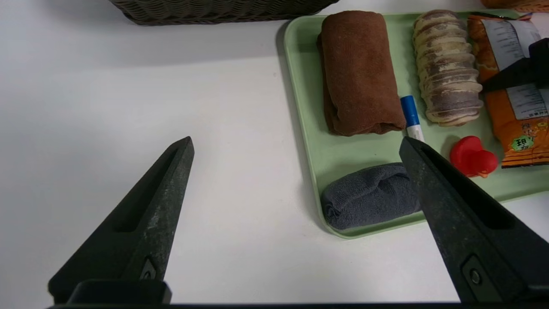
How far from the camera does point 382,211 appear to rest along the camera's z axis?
0.897 feet

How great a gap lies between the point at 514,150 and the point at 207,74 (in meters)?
0.390

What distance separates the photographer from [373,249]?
311mm

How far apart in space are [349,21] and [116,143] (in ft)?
0.907

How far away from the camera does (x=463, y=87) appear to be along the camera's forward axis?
324 millimetres

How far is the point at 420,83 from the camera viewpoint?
35.5 cm

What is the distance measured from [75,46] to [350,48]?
0.295m

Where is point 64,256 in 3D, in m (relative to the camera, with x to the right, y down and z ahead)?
(-0.194, 0.097, 0.256)

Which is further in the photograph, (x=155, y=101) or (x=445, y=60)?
(x=445, y=60)

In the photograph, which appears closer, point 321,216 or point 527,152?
point 321,216

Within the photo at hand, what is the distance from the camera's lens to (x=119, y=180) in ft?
0.909

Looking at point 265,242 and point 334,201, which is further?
point 265,242

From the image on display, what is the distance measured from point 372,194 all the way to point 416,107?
157mm

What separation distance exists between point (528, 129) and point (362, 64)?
229 mm

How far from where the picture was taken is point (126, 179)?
27.8 centimetres

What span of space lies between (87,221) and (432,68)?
418mm

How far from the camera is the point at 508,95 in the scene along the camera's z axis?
343 millimetres

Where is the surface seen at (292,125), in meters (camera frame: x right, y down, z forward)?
(0.024, -0.031, 0.322)

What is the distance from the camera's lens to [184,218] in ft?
0.923

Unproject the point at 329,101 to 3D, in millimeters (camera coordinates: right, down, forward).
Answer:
(67, -59, 321)

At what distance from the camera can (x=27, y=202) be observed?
0.259 metres
